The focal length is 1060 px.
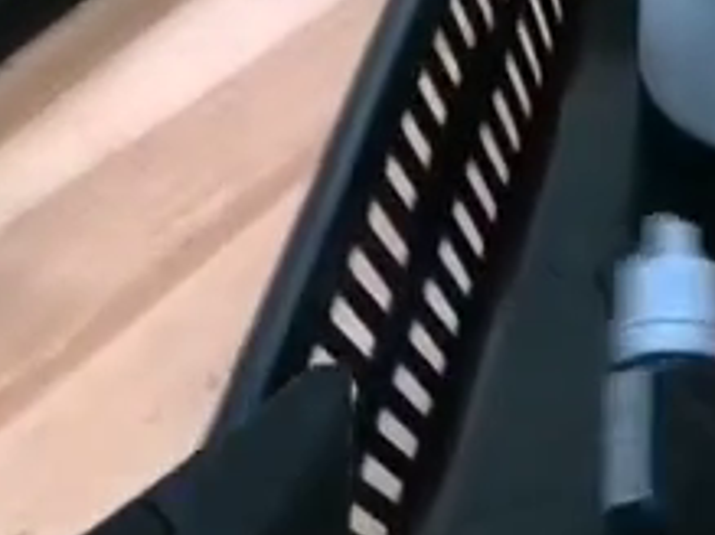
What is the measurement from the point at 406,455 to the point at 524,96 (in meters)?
0.066

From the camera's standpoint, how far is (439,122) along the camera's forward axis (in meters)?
0.151

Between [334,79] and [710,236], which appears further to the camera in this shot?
[334,79]

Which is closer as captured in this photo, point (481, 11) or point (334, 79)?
point (481, 11)

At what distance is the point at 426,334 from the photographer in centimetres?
16.2

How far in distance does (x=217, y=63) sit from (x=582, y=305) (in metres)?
0.088

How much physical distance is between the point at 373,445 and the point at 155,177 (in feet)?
0.261

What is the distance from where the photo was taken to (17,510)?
0.179 m

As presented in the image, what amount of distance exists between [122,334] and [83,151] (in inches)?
1.58

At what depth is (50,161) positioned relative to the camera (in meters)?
0.207

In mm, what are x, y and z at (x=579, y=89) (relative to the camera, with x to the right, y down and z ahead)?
(40, -32, 185)

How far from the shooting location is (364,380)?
0.138 metres

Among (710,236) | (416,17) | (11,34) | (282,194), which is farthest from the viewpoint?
(11,34)

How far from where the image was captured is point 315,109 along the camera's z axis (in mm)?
199

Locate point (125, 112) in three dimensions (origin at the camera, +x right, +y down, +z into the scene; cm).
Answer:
(-4.5, -3.0, 20.8)

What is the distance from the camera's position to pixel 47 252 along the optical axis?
0.652 feet

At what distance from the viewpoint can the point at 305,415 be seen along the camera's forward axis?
94 mm

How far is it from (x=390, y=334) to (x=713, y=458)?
0.204ft

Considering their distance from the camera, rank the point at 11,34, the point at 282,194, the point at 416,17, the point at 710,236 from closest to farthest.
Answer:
1. the point at 416,17
2. the point at 710,236
3. the point at 282,194
4. the point at 11,34

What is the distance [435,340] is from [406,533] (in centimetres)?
2.9

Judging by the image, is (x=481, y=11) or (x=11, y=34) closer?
(x=481, y=11)

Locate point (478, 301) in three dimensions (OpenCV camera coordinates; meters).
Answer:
(0.019, 0.005, 0.167)

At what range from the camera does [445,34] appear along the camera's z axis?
14.7 centimetres
